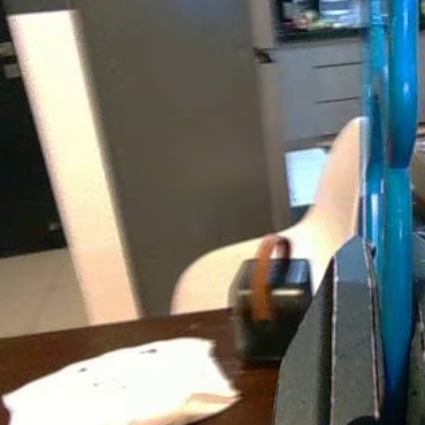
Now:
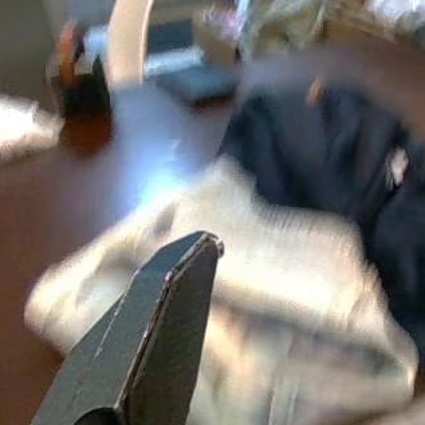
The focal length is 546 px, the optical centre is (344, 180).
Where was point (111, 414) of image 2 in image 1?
on the gripper
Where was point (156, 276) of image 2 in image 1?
on the gripper
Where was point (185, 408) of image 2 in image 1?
on the gripper
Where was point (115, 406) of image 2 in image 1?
on the gripper
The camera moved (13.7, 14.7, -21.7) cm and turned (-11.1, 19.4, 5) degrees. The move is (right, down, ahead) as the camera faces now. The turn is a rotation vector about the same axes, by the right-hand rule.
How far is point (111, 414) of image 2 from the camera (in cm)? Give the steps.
Match in image 1: it moves with the camera, so can't triangulate
Depth by eye ≈ 6.6 cm
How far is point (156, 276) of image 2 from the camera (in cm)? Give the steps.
Match in image 1: it moves with the camera, so can't triangulate
Depth by eye ≈ 9.1 cm
